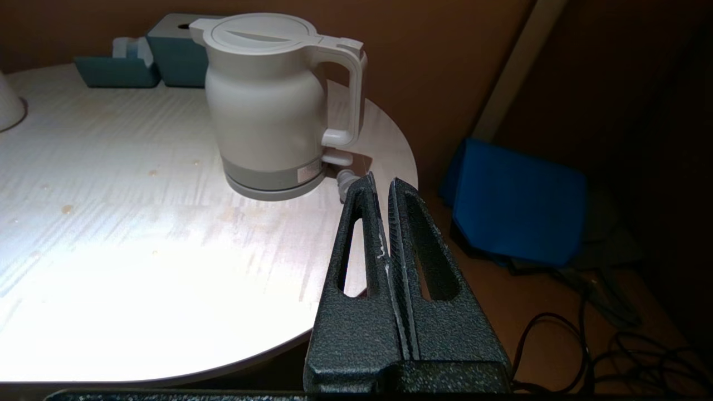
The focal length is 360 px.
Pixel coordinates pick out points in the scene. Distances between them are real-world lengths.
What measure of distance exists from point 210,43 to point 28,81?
522mm

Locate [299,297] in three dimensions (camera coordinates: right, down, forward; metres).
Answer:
(-0.058, 0.095, 0.358)

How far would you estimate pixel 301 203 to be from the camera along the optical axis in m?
0.44

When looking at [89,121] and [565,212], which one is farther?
[565,212]

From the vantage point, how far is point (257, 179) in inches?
16.37

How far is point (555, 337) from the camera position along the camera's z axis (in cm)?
66.9

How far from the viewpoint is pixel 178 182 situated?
47.0 cm

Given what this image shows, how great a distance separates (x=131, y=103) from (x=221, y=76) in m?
0.34

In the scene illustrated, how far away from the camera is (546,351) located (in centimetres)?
65.2

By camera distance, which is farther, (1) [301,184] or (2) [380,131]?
(2) [380,131]

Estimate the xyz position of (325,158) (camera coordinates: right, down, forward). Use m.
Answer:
(-0.040, -0.054, 0.441)

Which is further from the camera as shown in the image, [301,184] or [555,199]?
[555,199]

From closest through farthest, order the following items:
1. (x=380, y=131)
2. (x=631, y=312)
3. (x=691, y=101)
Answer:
(x=380, y=131) → (x=691, y=101) → (x=631, y=312)

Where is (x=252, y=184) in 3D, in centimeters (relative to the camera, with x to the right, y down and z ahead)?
(-12.6, -2.2, 42.4)

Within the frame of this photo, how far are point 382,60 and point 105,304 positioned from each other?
62.9 centimetres

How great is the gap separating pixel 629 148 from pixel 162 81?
965mm

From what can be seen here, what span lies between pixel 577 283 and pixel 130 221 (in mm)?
801

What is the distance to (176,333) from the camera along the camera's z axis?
1.072ft

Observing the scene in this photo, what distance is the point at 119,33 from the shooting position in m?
0.68

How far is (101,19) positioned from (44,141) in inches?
11.37

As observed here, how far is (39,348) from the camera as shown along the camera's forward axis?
0.31 m

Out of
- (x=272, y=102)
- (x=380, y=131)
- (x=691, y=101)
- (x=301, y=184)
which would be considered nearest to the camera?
(x=272, y=102)

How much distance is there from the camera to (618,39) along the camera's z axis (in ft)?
2.11
